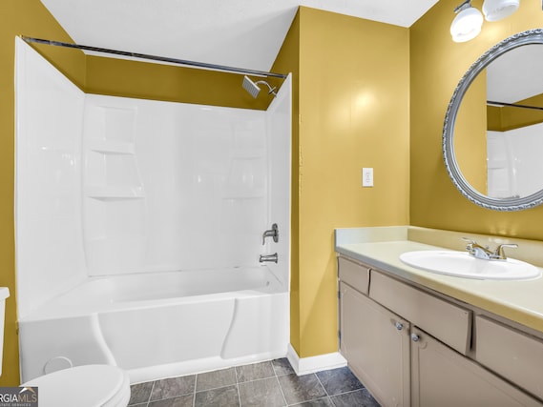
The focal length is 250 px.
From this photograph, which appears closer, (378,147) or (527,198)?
(527,198)

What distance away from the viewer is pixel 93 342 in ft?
4.85

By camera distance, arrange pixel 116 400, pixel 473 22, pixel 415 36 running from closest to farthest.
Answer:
pixel 116 400, pixel 473 22, pixel 415 36

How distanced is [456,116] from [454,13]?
0.62 metres

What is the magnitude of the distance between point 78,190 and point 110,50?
45.2 inches

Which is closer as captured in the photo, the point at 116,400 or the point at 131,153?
the point at 116,400

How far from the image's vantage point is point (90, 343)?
4.83 ft

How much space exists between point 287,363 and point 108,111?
8.22ft

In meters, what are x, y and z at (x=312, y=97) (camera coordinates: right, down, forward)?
(0.27, -0.68, 1.59)

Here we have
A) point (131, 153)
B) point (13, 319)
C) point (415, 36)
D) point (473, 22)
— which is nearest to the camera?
point (473, 22)

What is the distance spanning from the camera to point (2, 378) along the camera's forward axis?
1.31m

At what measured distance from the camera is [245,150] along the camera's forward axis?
251 centimetres

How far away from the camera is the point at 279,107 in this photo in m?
2.05

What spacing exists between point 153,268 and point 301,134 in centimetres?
180

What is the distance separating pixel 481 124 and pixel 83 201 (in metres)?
2.84

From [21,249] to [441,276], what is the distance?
6.76ft

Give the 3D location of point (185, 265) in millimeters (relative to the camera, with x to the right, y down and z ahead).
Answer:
(-806, 588, 2398)

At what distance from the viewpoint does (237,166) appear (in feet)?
8.23

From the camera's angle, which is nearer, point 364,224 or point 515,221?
point 515,221

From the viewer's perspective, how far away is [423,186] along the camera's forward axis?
1647mm

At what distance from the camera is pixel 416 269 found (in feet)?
3.27

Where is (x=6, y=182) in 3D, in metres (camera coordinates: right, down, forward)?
(-1.37, -0.11, 1.36)

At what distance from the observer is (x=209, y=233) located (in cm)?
246
